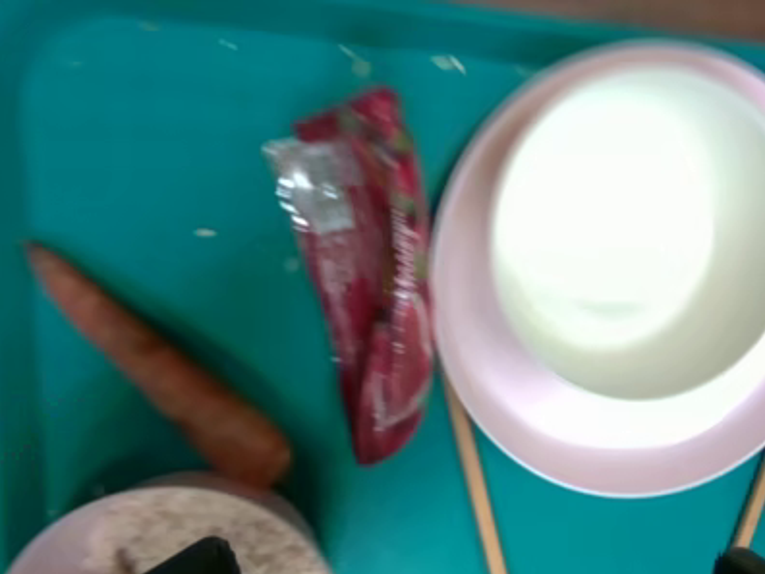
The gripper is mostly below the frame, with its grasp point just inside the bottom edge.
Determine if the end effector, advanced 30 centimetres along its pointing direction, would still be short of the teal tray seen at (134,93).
no

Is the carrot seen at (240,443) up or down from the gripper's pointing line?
down

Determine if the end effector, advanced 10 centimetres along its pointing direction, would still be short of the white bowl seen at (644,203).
yes

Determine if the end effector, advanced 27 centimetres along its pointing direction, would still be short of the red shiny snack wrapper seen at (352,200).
no

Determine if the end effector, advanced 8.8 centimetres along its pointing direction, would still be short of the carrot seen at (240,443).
yes

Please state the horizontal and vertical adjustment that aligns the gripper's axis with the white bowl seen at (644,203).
right by 7.0 centimetres / up by 1.1 centimetres

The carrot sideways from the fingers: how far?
left by 8.9 centimetres

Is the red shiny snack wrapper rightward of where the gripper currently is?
no

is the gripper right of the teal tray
yes

